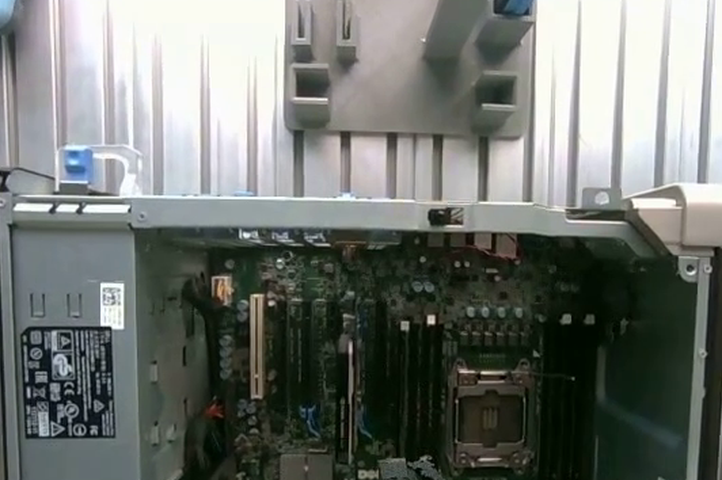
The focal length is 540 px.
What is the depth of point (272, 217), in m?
0.29
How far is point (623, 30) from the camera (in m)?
0.47
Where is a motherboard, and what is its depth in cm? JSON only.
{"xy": [384, 358], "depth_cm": 45.1}
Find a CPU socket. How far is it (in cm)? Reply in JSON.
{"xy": [489, 421], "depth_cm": 45.9}
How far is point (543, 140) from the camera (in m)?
0.47
